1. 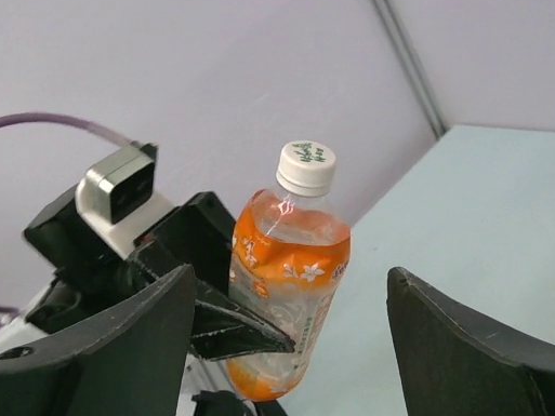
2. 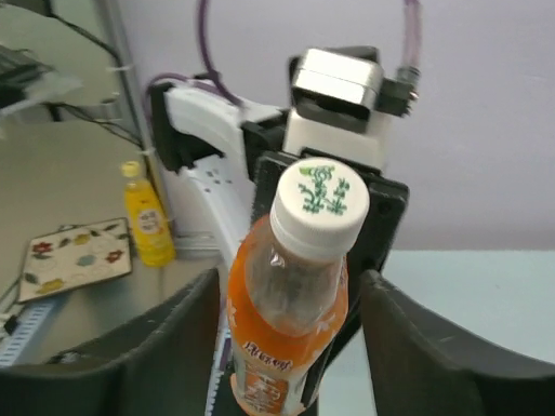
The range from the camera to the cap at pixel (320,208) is 12.5 centimetres.
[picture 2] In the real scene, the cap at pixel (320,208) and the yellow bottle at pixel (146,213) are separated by 71.6 centimetres, point to point.
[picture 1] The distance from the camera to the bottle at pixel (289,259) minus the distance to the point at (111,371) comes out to 14.6 centimetres.
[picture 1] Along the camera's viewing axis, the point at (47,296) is 38.5 centimetres out.
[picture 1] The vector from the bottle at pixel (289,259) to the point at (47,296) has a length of 27.0 centimetres.
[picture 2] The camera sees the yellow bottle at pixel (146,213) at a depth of 79.4 centimetres.
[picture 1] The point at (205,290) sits 28.2 centimetres from the camera.
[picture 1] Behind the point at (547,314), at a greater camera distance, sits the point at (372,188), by 47.1 centimetres.
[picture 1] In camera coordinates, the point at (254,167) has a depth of 85.6 centimetres.
